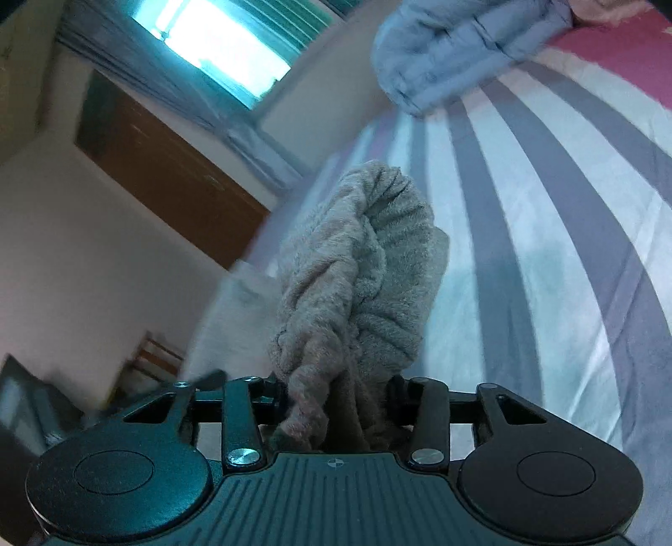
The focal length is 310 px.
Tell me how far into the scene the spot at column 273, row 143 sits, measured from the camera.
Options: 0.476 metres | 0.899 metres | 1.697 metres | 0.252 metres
1.697 metres
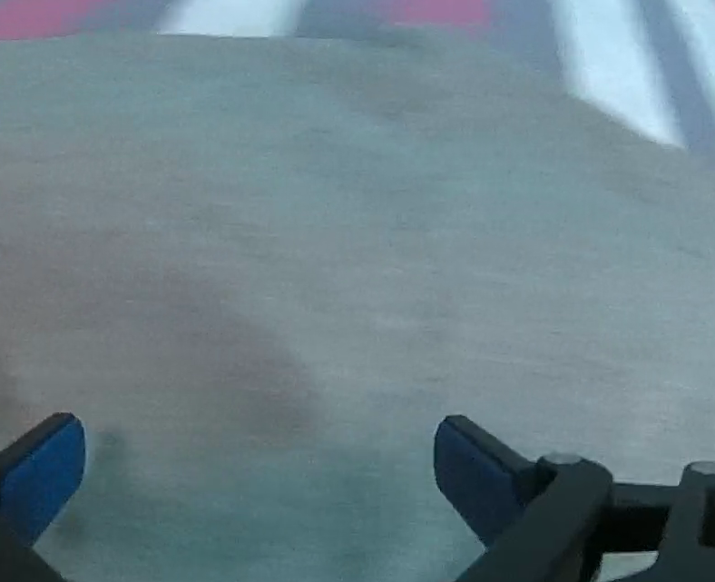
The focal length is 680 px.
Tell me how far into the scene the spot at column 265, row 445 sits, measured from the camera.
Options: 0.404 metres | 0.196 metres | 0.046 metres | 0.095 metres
0.196 metres
